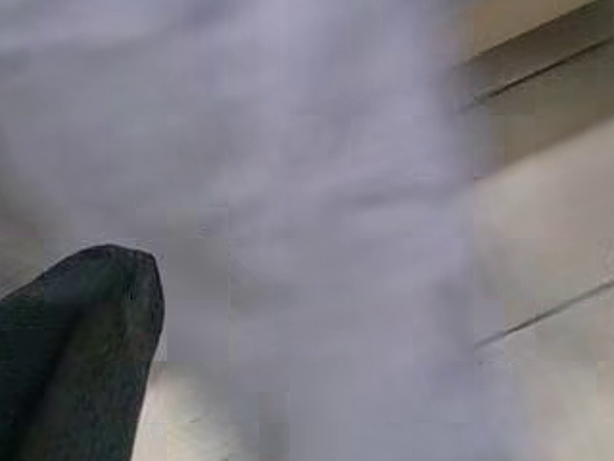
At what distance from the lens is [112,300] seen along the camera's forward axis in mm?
85

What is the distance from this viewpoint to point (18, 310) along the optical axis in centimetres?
8.0

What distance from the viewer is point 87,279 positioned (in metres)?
0.086

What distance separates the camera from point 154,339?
109 millimetres

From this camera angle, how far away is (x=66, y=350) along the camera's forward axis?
73 mm

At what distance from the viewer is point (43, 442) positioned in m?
0.067

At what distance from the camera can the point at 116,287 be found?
8.7 cm

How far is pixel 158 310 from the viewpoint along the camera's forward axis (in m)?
0.109

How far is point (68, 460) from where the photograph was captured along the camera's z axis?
2.82 inches
